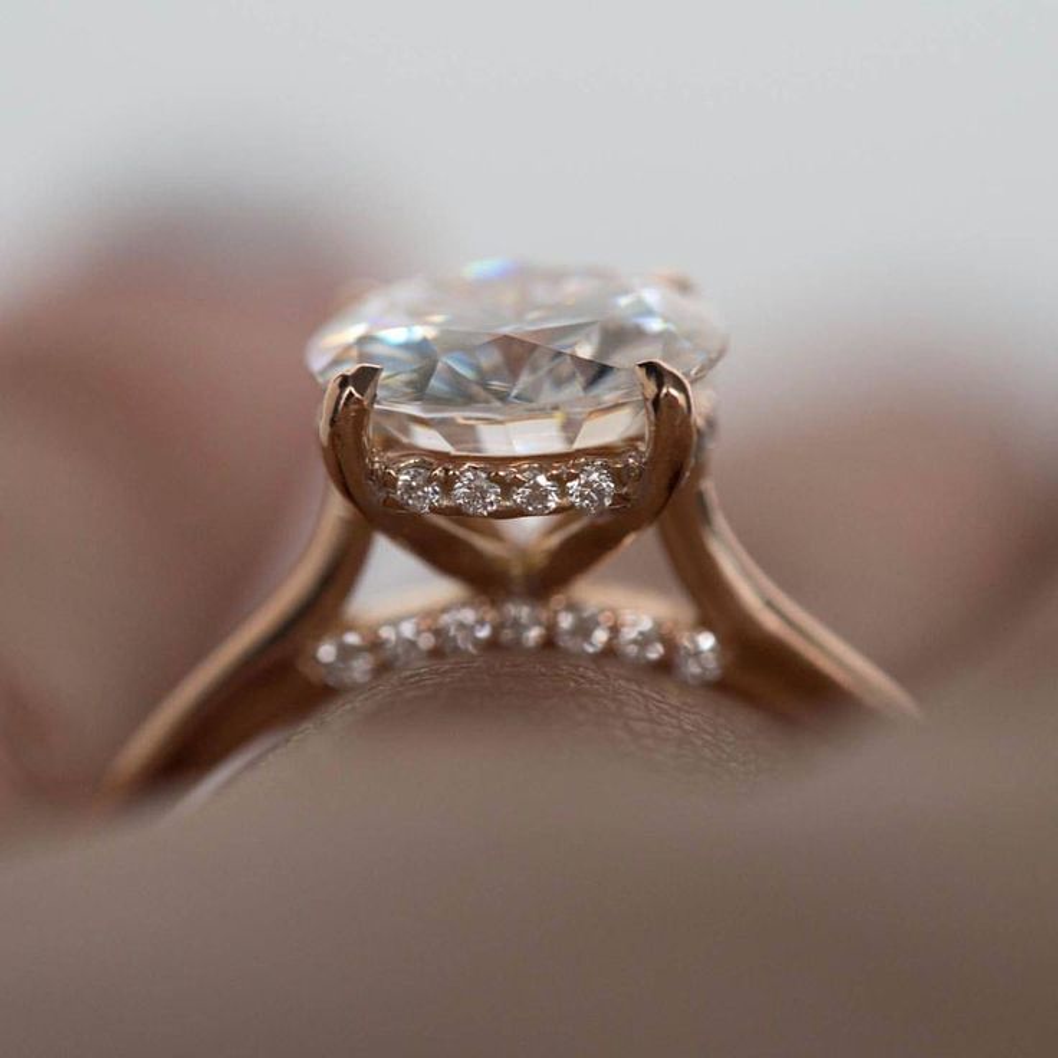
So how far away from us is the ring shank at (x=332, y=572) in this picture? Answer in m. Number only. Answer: 0.042
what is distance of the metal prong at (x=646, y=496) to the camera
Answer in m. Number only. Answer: 0.038
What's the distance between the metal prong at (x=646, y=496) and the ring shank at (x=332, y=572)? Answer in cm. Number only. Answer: 0.7
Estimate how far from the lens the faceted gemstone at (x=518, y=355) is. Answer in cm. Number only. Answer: 3.8
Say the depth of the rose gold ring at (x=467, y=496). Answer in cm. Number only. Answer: 3.8
